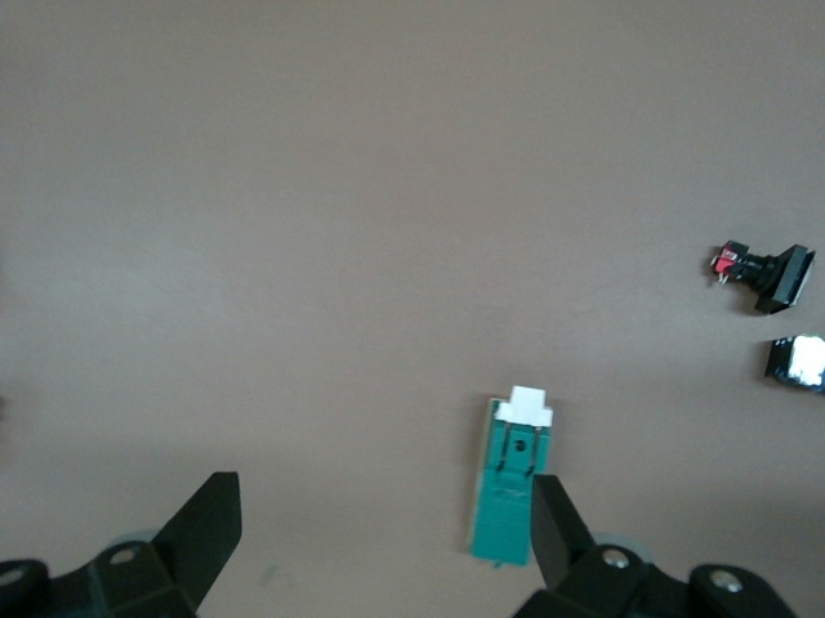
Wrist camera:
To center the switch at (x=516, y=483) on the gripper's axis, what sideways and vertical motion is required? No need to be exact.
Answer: Right 9 cm / down 8 cm.
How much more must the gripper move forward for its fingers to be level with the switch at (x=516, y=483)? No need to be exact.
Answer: 21 cm.
